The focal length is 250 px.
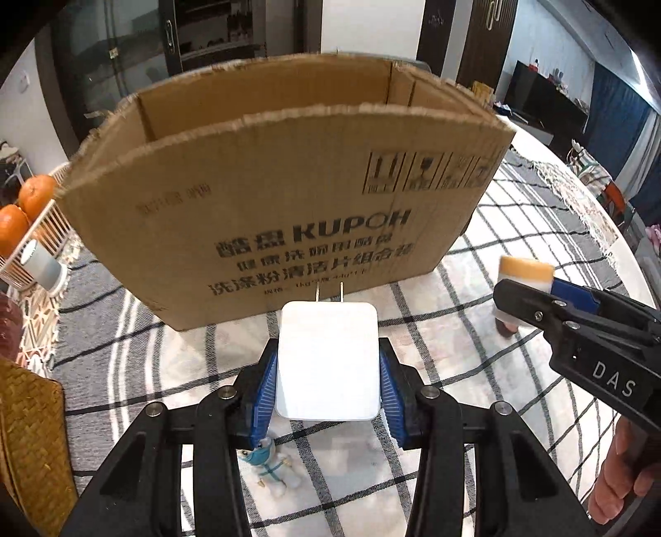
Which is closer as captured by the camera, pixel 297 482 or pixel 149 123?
pixel 297 482

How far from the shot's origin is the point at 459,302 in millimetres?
204

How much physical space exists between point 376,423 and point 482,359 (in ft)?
0.338

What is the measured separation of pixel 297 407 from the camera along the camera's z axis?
0.093m

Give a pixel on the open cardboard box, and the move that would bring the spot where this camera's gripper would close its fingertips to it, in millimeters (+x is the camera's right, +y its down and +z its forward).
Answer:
(268, 215), offset (-25, -63, -26)

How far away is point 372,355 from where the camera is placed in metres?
0.103

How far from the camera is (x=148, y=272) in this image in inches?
4.24

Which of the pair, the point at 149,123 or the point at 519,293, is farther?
the point at 149,123

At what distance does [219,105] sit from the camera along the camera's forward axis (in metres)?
0.159

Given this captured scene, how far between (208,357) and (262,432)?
11.8 centimetres

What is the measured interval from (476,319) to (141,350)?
0.289 metres

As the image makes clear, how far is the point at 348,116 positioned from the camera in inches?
2.88

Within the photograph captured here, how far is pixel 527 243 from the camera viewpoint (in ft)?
0.826

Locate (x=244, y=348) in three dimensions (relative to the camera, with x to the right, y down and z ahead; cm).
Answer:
(-6.1, 5.0, 17.6)

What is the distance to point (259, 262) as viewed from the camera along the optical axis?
131 mm

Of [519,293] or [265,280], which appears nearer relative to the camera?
[519,293]

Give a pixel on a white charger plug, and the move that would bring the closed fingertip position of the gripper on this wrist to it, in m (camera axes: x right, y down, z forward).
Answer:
(328, 359), offset (0.001, -0.002, -0.029)

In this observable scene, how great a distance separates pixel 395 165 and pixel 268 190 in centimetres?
5.4

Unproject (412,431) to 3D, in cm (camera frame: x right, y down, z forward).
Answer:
(2.5, 4.4, 6.3)
